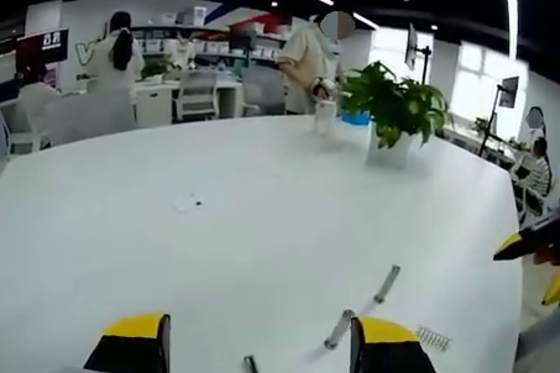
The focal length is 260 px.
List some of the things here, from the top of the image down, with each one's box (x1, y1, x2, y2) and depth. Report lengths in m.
- green potted plant: [141, 58, 169, 82], 2.855 m
- green potted plant: [341, 62, 451, 166], 0.685 m
- gray office chair: [174, 70, 219, 121], 2.733 m
- white desk: [131, 78, 244, 128], 2.481 m
- gray office chair: [46, 89, 136, 147], 0.881 m
- green potted plant: [471, 117, 490, 135], 2.882 m
- metal spring: [417, 326, 451, 351], 0.248 m

